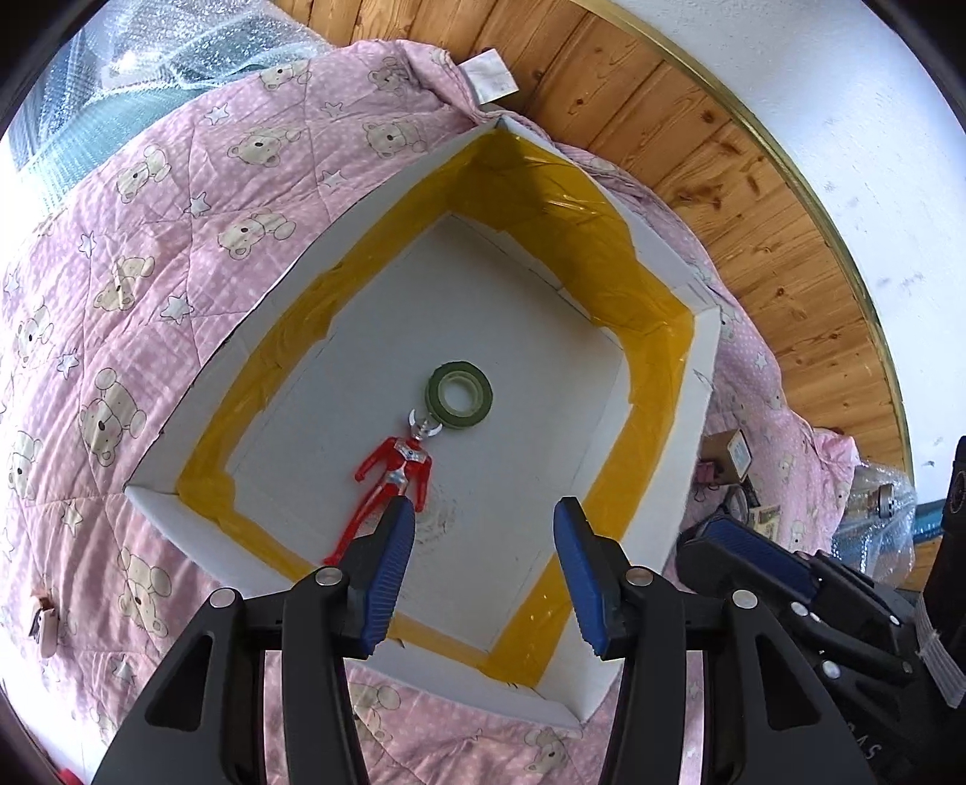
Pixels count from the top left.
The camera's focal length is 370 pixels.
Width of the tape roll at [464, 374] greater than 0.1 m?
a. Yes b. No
b. No
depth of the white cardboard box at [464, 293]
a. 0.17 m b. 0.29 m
b. 0.29 m
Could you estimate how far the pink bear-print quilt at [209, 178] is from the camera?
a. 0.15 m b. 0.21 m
b. 0.21 m
